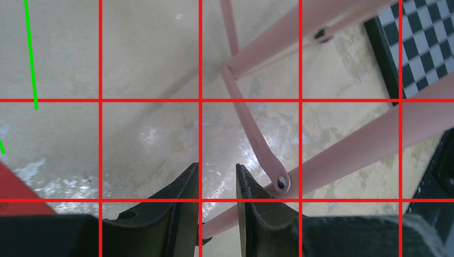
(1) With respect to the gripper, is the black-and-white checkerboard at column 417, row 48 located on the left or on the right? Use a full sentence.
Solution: Horizontally, the black-and-white checkerboard at column 417, row 48 is offset from the gripper to the right.
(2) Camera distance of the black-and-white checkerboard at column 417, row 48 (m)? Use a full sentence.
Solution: Along the camera's viewing axis, the black-and-white checkerboard at column 417, row 48 is 0.387 metres out.
